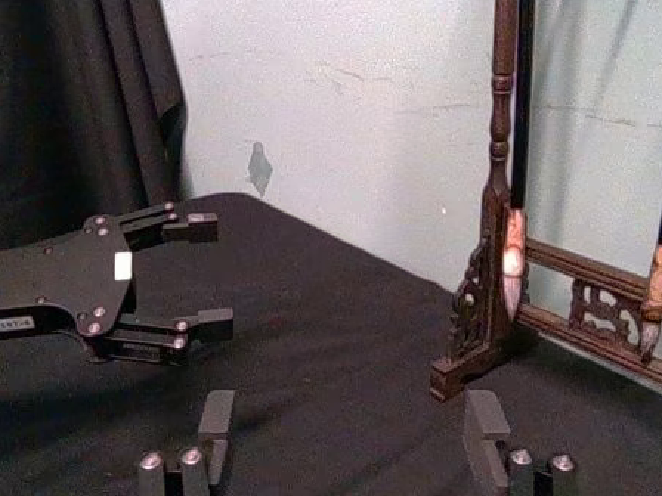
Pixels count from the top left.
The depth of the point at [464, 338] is 39.6 centimetres.
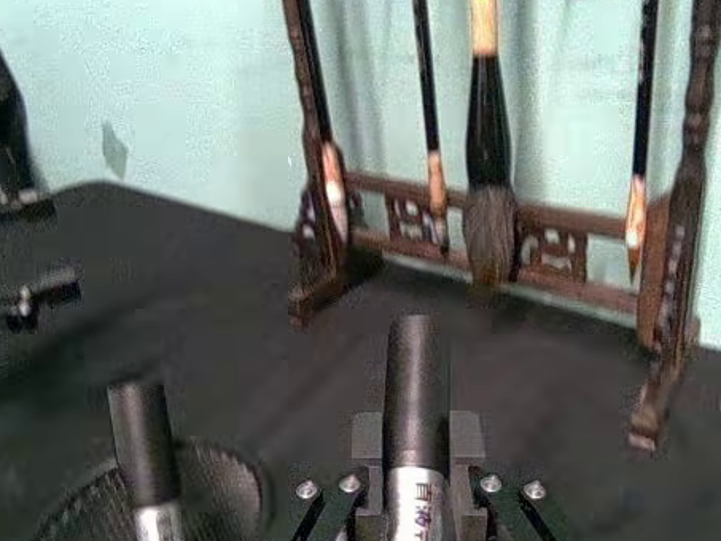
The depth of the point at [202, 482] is 25.0 centimetres.
